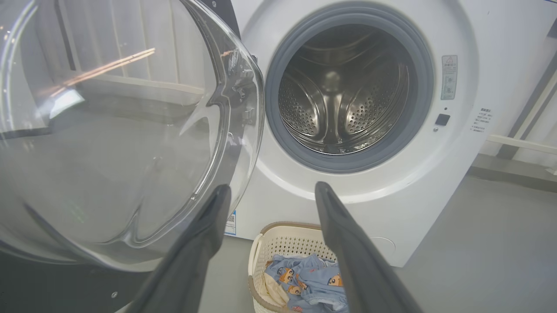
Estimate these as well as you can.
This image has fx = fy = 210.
(1) Which is further into the scene, the spot at (412, 14) or the spot at (350, 151)?
Solution: spot at (350, 151)
(2) Depth reading at the spot at (513, 156) (cm)? No need to be exact. Just the number.
Solution: 126
(3) distance camera the spot at (274, 64)
[cm] No need to be exact. Just the number.
Solution: 41
(4) I'd like the distance from the camera to the spot at (382, 130). [cm] No need to be exact. Just the number.
Solution: 47
(5) distance camera the spot at (389, 121)
[cm] No need to be exact. Just the number.
Solution: 45
(6) What's the distance from my viewpoint to the spot at (505, 38) (cm)? No need to be exact. Just the number.
Solution: 33
